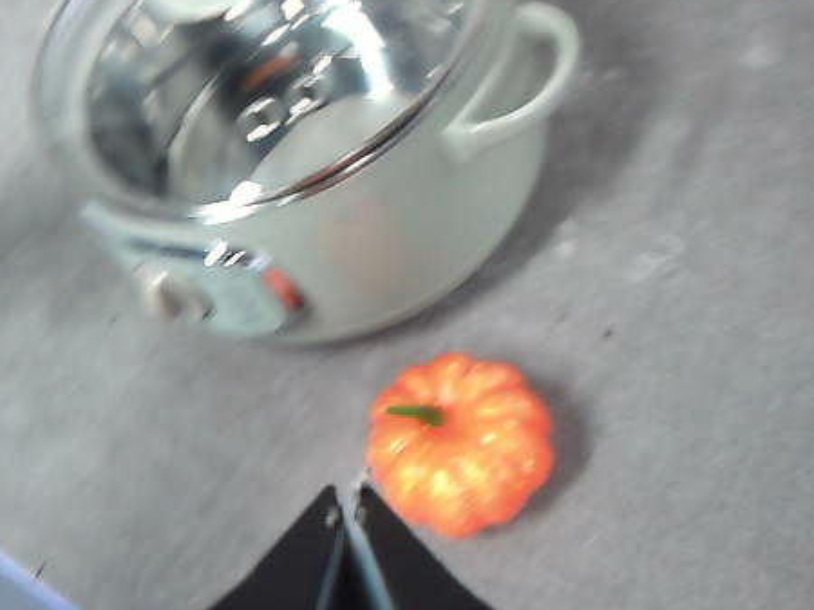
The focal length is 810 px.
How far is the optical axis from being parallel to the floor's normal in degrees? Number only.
34
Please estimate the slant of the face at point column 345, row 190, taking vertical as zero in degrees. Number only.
10
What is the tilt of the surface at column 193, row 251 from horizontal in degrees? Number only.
68
